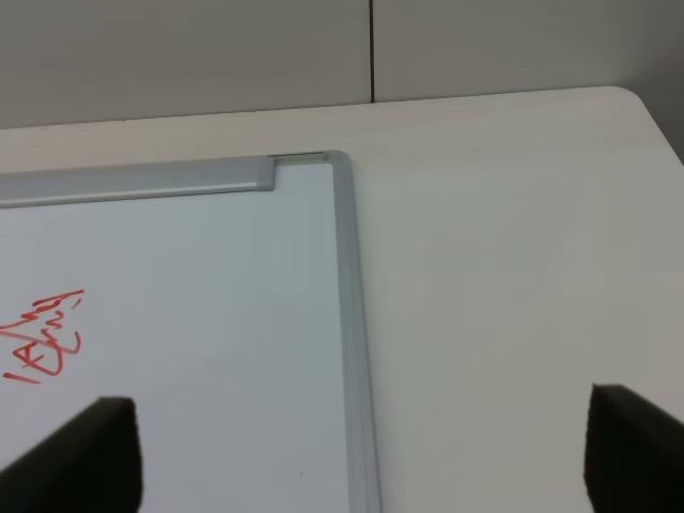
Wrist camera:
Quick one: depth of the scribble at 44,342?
483 mm

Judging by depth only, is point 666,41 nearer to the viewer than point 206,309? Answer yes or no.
no

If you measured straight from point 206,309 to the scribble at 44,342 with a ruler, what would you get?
120 mm

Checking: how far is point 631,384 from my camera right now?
423 mm

